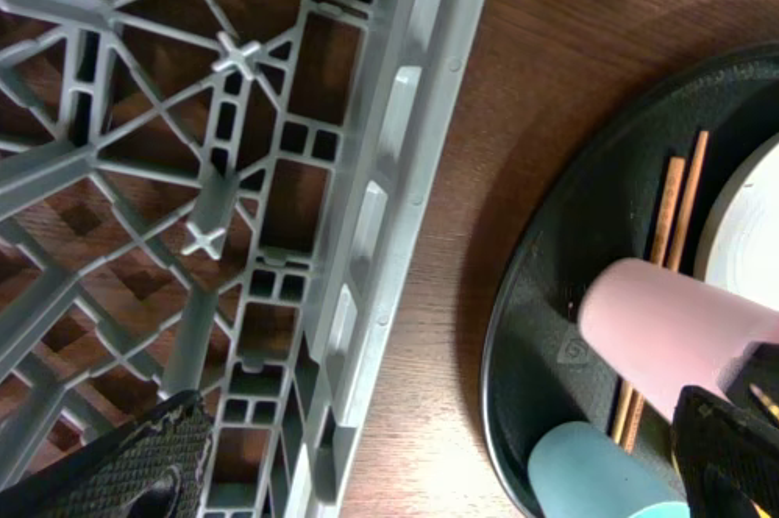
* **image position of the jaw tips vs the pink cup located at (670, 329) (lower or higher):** lower
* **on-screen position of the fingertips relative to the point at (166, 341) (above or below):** below
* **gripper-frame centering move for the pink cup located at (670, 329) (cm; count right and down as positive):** [+11, +7]
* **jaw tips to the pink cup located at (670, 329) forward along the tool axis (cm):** 13
